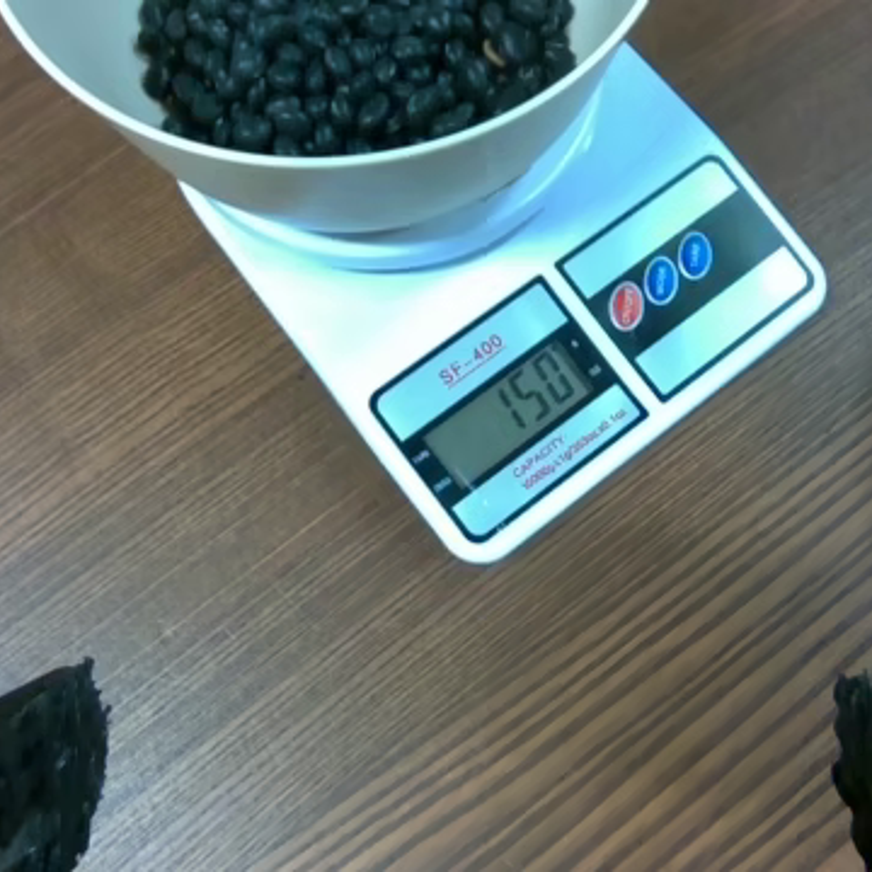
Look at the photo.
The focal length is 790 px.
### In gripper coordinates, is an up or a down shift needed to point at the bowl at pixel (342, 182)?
up

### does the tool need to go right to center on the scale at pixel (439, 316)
no

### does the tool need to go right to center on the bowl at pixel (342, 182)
no

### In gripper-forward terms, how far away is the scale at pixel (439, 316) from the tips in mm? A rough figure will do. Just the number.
164

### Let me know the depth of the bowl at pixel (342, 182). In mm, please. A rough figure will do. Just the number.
174

